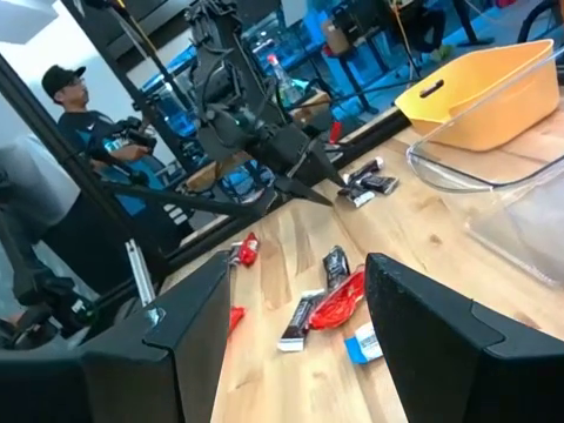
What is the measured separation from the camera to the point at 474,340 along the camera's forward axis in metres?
0.06

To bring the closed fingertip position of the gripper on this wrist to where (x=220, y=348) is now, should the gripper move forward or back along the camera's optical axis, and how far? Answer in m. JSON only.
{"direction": "back", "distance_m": 0.020}

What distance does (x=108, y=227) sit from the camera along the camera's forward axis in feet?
2.48

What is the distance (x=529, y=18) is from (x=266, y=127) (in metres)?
3.34

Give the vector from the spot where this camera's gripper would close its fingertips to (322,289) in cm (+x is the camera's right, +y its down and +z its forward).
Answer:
(3.8, 7.0, 32.7)

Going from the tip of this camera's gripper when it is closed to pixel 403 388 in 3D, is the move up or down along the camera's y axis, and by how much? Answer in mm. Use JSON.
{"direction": "down", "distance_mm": 21}

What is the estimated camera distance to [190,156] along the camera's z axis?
6.963ft

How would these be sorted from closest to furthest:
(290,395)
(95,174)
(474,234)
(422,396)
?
(422,396) → (290,395) → (474,234) → (95,174)

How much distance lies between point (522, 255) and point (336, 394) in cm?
18.9

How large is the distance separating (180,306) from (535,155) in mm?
467

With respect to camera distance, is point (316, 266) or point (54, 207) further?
point (54, 207)

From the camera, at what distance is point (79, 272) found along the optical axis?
3.15 metres

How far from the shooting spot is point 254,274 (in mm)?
572

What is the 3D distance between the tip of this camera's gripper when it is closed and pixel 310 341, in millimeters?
288

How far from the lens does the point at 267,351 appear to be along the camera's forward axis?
1.308ft

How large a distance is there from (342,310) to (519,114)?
0.32 m

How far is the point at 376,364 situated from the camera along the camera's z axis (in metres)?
0.31

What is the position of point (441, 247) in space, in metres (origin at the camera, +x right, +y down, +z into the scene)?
(0.158, 0.035, 0.384)

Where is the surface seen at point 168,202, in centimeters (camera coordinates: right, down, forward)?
(-22.3, -1.8, 74.8)

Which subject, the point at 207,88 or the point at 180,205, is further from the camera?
the point at 180,205

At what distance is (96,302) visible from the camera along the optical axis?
0.86m

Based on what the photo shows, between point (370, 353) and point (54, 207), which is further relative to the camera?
point (54, 207)

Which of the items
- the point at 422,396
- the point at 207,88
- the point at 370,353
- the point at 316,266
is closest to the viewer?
the point at 422,396

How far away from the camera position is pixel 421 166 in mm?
331

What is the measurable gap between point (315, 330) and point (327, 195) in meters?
0.33

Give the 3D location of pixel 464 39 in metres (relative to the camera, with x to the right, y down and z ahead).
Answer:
(1.992, -1.880, 4.184)

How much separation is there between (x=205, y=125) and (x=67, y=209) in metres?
2.98
